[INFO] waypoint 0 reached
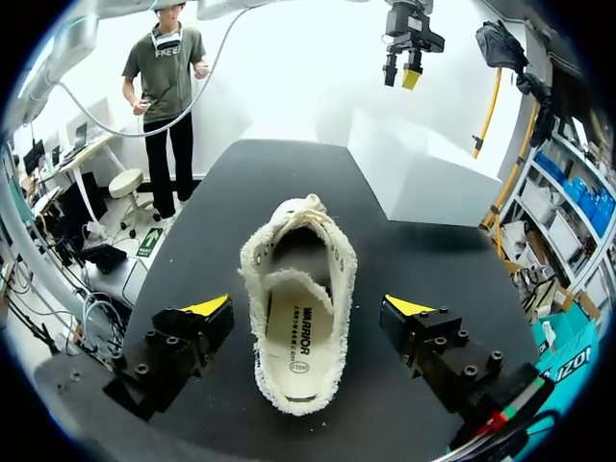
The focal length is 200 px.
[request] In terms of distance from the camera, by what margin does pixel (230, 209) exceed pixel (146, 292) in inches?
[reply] 5.5
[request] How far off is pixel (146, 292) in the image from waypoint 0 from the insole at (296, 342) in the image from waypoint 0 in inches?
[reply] 8.1
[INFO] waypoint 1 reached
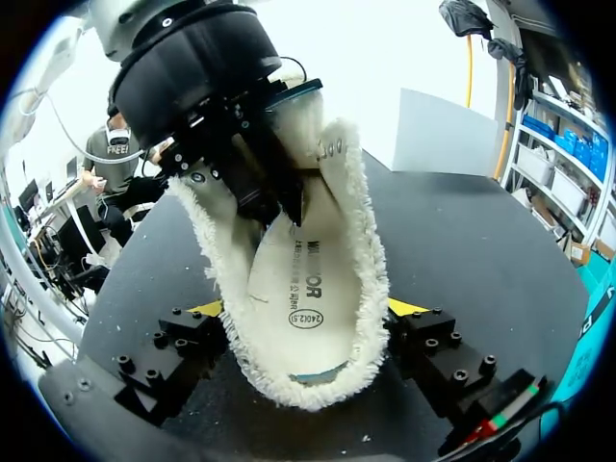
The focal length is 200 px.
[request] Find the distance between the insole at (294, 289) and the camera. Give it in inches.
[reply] 4.4
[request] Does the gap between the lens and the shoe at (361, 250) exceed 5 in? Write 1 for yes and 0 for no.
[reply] 0
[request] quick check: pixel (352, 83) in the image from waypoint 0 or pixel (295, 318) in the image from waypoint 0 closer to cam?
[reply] pixel (295, 318) in the image from waypoint 0
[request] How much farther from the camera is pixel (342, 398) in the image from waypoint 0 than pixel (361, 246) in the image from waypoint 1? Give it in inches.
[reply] 2.0
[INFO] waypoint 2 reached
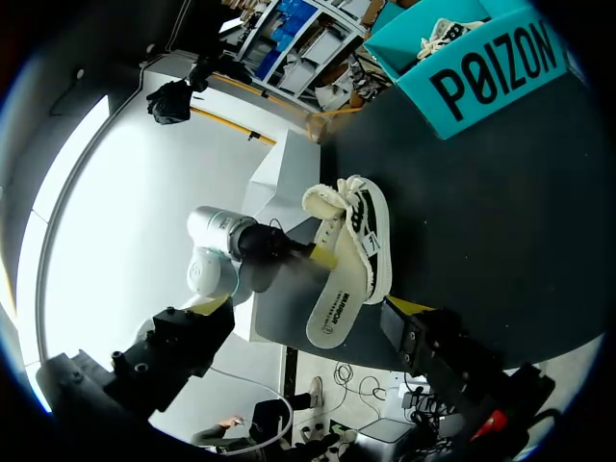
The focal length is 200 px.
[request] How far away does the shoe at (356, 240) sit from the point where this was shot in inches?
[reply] 11.8
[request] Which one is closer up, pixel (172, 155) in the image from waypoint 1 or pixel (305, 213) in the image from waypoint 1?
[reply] pixel (172, 155) in the image from waypoint 1
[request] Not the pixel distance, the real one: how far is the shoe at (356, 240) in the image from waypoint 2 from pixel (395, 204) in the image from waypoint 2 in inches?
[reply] 5.0
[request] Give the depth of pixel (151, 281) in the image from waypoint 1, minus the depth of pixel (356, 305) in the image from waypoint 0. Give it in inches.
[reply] -3.7
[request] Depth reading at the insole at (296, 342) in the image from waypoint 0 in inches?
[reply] 6.6
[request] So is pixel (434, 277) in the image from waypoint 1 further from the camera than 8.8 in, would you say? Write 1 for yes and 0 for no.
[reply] 0
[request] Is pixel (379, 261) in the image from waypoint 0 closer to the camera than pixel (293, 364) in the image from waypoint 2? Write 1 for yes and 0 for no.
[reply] 1
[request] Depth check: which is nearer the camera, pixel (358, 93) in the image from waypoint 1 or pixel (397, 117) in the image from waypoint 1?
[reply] pixel (397, 117) in the image from waypoint 1
